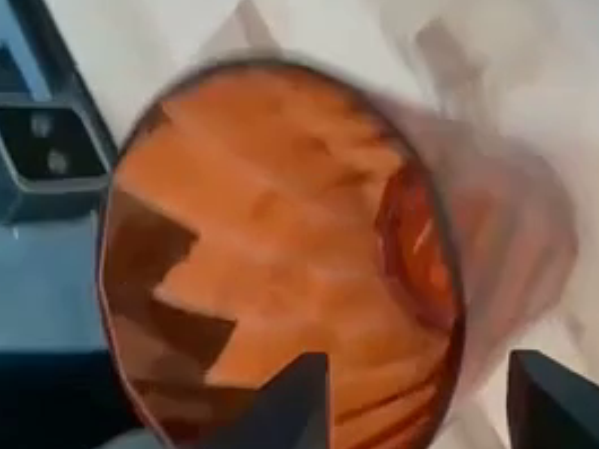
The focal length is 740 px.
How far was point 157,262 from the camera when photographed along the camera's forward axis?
171mm

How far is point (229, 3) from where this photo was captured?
0.925 ft

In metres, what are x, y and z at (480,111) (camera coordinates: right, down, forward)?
(0.056, -0.035, 0.222)

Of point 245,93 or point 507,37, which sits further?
point 507,37

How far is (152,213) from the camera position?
16.7cm

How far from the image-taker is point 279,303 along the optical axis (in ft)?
0.665

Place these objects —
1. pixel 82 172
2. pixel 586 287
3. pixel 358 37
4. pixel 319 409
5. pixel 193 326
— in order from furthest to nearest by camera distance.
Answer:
pixel 82 172 → pixel 358 37 → pixel 586 287 → pixel 193 326 → pixel 319 409

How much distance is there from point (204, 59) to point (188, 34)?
0.044ft

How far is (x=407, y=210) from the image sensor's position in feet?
0.774

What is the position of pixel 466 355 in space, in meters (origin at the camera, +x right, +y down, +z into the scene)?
(0.028, 0.022, 0.118)

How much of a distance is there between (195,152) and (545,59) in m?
0.108

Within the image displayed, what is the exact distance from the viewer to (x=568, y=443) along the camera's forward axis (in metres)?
0.078

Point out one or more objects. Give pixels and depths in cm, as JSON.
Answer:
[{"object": "cup", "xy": [279, 278], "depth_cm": 20.4}]

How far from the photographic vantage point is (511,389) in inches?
3.99

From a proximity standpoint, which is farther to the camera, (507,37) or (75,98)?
(75,98)

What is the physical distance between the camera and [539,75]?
0.210 metres

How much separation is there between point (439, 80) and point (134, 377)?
0.432 ft

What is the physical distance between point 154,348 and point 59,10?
231mm
